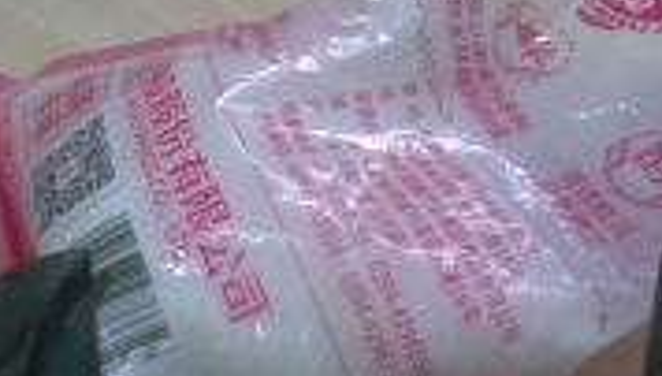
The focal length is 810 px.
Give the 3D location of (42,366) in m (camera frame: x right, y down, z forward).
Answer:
(-0.029, 0.018, 0.079)

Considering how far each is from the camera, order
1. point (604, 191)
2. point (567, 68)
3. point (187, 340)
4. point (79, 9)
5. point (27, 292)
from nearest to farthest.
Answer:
1. point (27, 292)
2. point (187, 340)
3. point (604, 191)
4. point (567, 68)
5. point (79, 9)

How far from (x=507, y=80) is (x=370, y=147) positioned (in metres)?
0.040

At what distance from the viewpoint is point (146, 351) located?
133 mm

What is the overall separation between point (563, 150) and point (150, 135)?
3.19 inches

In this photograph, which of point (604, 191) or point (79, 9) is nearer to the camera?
point (604, 191)

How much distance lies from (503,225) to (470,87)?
3.8 cm

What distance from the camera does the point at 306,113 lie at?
0.157 metres

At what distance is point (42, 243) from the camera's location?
156 mm

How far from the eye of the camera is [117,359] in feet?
0.436

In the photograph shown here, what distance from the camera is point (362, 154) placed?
15.4 centimetres

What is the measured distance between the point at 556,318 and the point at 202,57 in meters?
0.084

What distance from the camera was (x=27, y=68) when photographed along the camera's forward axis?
254mm

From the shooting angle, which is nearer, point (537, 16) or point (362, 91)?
point (362, 91)

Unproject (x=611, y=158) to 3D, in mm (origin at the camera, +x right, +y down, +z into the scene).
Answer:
(55, -6, 161)

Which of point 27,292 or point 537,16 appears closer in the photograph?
point 27,292

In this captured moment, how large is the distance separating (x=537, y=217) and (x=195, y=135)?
0.065 meters

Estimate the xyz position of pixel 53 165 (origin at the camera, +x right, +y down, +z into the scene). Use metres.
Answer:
(-0.057, -0.005, 0.166)

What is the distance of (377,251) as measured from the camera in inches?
5.49

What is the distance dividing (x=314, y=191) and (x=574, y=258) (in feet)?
0.156

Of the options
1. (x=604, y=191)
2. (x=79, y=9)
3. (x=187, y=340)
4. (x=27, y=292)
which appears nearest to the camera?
(x=27, y=292)

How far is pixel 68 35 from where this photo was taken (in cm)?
26.8

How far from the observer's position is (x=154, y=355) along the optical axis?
0.434 ft
